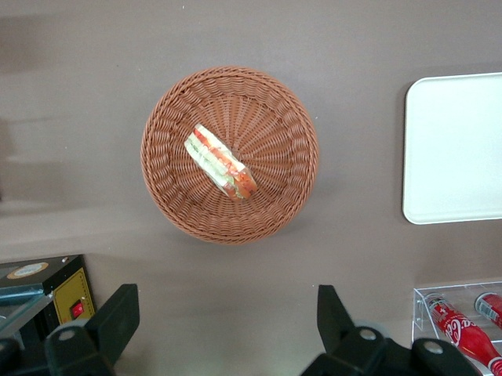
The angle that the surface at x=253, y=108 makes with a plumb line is 88°.
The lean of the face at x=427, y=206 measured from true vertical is 89°.
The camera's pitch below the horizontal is 79°.
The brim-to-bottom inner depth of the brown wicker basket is 4 centimetres.
